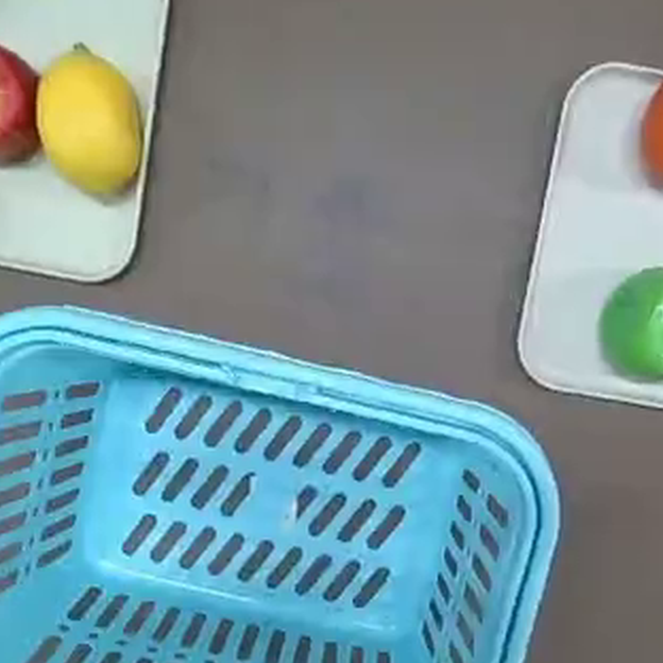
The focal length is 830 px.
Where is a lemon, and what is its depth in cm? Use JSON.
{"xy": [88, 105], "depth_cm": 49.5}
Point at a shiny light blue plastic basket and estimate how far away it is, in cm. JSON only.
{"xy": [277, 549], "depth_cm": 60.5}
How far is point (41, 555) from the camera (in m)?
0.540
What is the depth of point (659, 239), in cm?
56.8
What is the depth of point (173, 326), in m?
0.579
